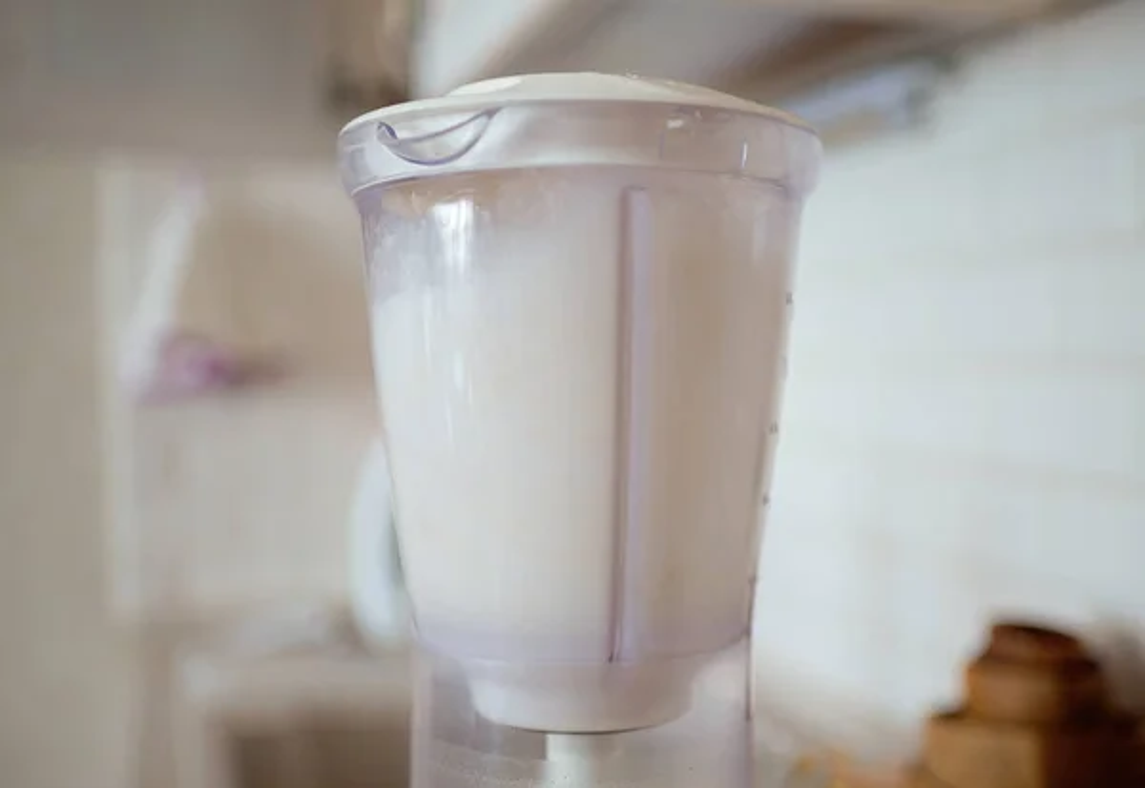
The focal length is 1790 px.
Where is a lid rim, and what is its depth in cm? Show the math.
Location: (575, 96)
Edges: (342, 126), (808, 123)
Span in pixels = sqrt((808 - 342)^2 + (126 - 123)^2) = 466 px
True span: about 13.7 cm
Depth = focal length * true span / span in pixels = 1790 * 13.7 / 466 = 52.6 cm
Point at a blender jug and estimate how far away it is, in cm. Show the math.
Location: (581, 413)
Edges: (575, 75), (581, 785)
Span in pixels = sqrt((581 - 575)^2 + (785 - 75)^2) = 710 px
True span: about 21.5 cm
Depth = focal length * true span / span in pixels = 1790 * 21.5 / 710 = 54.2 cm
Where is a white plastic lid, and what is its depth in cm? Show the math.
Location: (579, 132)
Edges: (342, 132), (811, 132)
Span in pixels = 811 - 342 = 469 px
True span: about 13.9 cm
Depth = focal length * true span / span in pixels = 1790 * 13.9 / 469 = 53.1 cm
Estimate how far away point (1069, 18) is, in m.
0.677
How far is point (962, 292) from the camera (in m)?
0.747
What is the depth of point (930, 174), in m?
0.774
